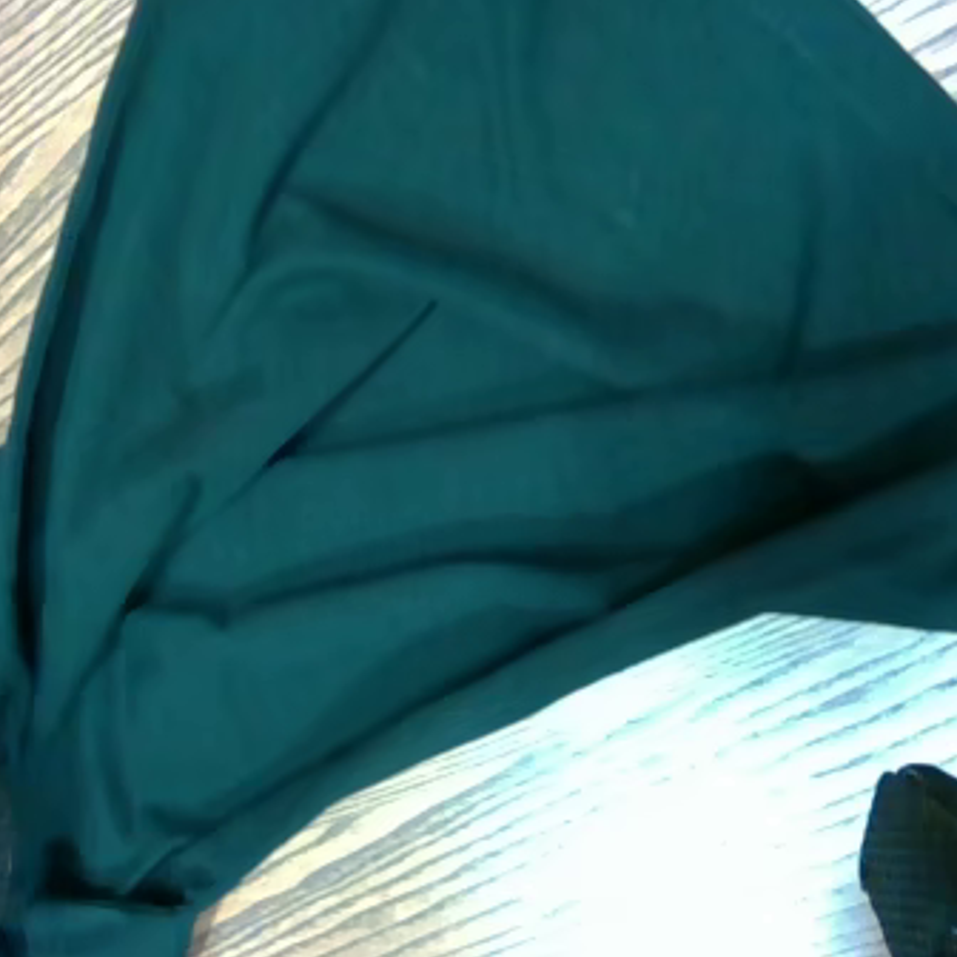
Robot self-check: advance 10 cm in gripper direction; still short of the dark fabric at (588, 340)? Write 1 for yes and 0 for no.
1
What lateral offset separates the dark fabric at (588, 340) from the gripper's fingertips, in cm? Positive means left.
-4.7
